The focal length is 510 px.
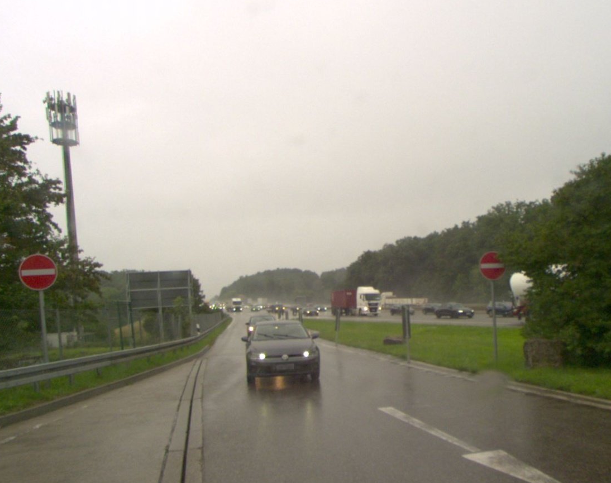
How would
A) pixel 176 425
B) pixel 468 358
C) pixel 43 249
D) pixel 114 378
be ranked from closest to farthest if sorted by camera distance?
pixel 176 425, pixel 114 378, pixel 468 358, pixel 43 249

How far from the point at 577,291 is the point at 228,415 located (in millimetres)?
7492

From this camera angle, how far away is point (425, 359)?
49.4 ft

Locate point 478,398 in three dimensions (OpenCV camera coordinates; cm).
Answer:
(319, 286, 872)

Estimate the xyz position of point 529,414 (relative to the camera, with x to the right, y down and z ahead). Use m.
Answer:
(3.43, 2.61, 7.15)

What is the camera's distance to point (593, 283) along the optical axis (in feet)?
36.8

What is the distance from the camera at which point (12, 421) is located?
330 inches

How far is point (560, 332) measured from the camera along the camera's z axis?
10996mm

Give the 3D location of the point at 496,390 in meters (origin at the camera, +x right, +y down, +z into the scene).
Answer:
(3.81, 2.94, 9.42)

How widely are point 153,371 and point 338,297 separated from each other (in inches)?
2416

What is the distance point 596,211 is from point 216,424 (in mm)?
9070

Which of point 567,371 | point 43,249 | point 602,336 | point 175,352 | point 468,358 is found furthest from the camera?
point 175,352

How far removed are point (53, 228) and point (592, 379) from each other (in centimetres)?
1721

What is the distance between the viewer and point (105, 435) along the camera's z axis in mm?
7578

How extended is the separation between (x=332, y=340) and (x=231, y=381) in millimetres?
14910

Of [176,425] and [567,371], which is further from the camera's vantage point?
[567,371]

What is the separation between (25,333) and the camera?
57.6 ft

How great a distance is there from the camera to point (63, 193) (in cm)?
1851

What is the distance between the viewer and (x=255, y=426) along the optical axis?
25.0 feet

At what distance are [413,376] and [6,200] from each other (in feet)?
45.7

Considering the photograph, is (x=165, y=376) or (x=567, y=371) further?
(x=165, y=376)

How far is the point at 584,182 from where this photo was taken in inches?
421

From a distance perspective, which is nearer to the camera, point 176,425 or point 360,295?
point 176,425
